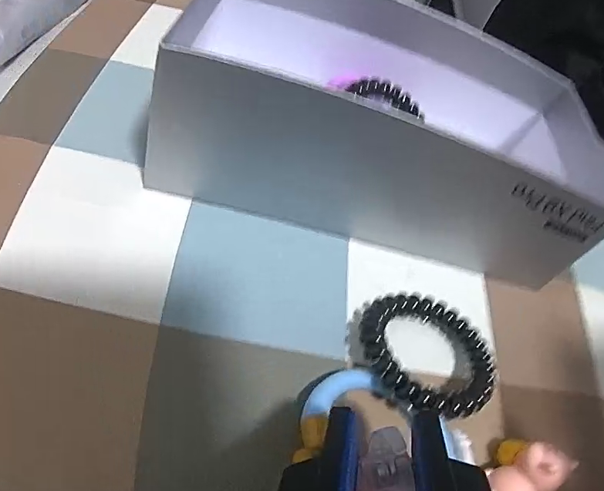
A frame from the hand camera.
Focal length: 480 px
pixel x=478, y=198 range from camera: 16.1 centimetres
pixel x=298, y=384 depth estimate: 14.7 centimetres
sensor-to-open silver cardboard box at pixel x=375, y=169 distance: 15.7 centimetres
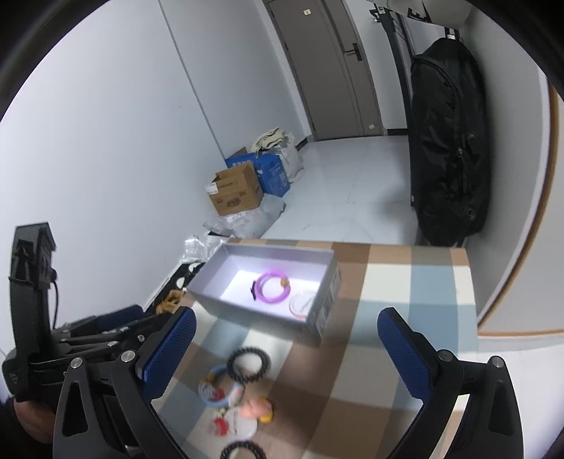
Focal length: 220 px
the grey open box at pixel x=319, y=320 range from camera: 21.6 centimetres
the round white badge at pixel x=302, y=303 depth estimate: 27.6 centimetres
sensor-to-pixel x=362, y=184 distance: 131.9 centimetres
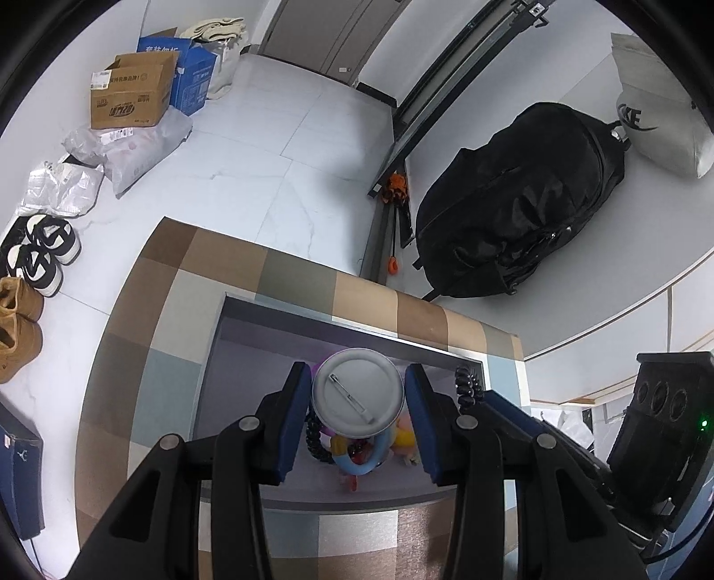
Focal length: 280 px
the badge at pixel x=355, y=391 range from camera: 11.9 centimetres
pixel x=296, y=232 depth estimate: 79.3 centimetres
sensor-to-box at pixel x=353, y=333 distance: 15.1 centimetres
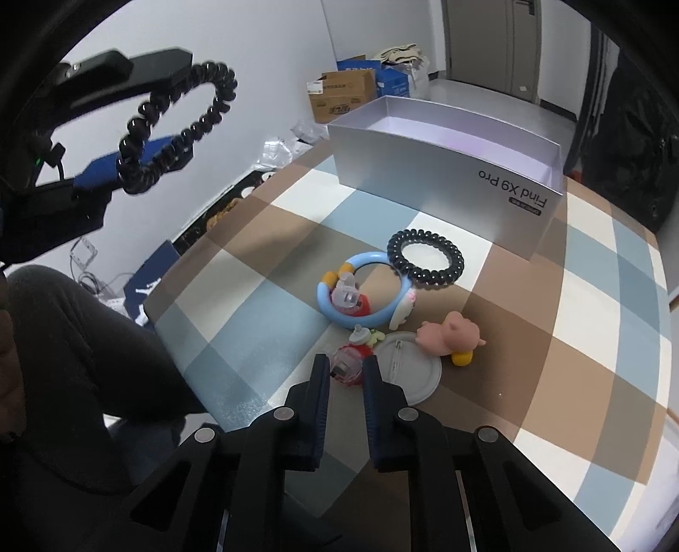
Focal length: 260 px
the grey round badge at pixel x=407, y=375 range from camera: 13.0 centimetres
the silver box at pixel x=446, y=169 depth estimate: 15.1 centimetres
sensor-to-pixel x=392, y=82 distance: 92.9 centimetres
